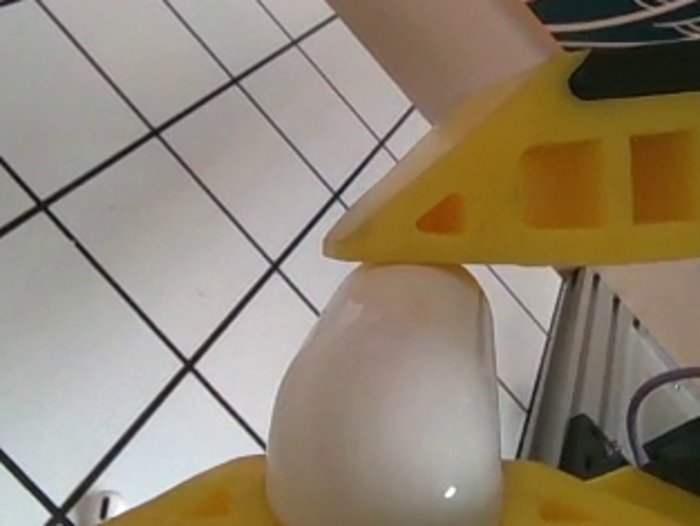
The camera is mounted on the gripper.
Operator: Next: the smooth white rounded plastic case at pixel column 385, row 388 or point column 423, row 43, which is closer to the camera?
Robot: The smooth white rounded plastic case at pixel column 385, row 388
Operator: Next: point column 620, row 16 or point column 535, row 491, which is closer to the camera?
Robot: Point column 535, row 491
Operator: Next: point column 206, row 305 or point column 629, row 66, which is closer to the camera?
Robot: Point column 629, row 66
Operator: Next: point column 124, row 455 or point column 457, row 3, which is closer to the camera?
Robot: Point column 124, row 455
